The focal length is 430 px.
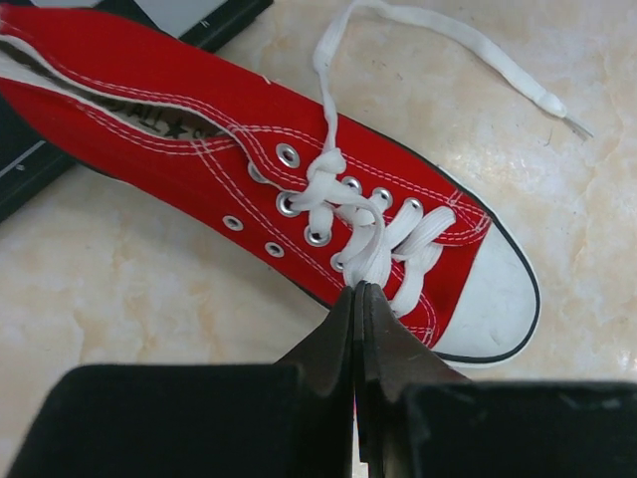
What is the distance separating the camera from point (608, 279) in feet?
0.733

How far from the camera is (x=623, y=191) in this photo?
0.227 m

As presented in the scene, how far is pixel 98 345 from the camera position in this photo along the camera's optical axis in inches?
8.69

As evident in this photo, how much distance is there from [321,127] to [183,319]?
12.0cm

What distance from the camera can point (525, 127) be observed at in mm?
230

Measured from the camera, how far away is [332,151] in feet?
0.496

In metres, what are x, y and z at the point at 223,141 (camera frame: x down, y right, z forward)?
(-0.033, -0.032, 0.150)

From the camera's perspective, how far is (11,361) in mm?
220

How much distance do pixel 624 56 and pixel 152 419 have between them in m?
0.301

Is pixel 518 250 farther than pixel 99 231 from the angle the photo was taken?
No

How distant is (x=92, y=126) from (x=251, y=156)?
5.4 centimetres

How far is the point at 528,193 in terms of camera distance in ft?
0.745

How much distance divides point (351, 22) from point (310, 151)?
11.7cm

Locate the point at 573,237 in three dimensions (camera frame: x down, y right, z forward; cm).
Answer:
(-0.1, 14.2, 22.5)

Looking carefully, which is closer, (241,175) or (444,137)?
(241,175)

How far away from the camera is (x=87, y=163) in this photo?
0.175 metres

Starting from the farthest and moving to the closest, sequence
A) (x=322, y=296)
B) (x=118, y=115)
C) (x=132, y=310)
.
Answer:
1. (x=132, y=310)
2. (x=322, y=296)
3. (x=118, y=115)

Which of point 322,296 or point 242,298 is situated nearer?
point 322,296

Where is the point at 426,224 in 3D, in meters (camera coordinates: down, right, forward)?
(-0.006, 0.045, 0.175)

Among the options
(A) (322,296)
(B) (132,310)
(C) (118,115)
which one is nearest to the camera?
(C) (118,115)

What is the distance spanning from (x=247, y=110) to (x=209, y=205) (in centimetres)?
3.8

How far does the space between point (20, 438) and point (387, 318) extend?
206 millimetres

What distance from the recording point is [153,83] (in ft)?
0.528
